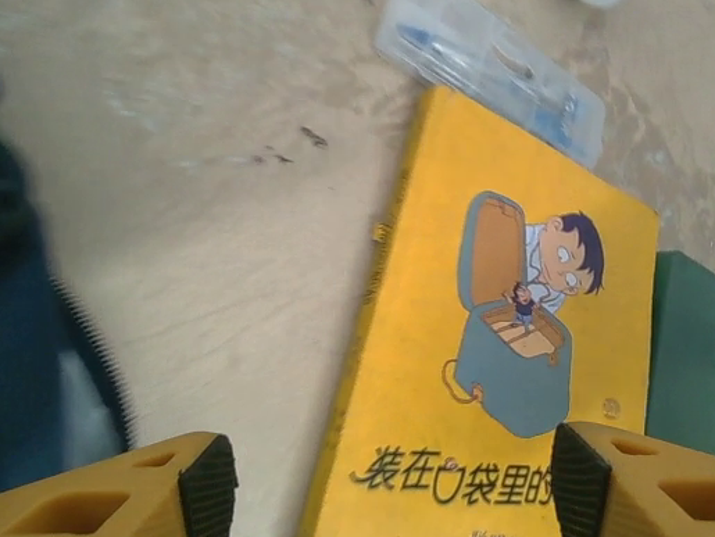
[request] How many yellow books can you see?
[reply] There is one yellow book.
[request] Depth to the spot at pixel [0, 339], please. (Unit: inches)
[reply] About 4.8 inches
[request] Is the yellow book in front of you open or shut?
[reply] The yellow book is shut.
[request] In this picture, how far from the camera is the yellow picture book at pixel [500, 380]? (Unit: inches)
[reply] About 8.7 inches
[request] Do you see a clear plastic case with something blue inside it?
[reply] Yes, beyond the book.
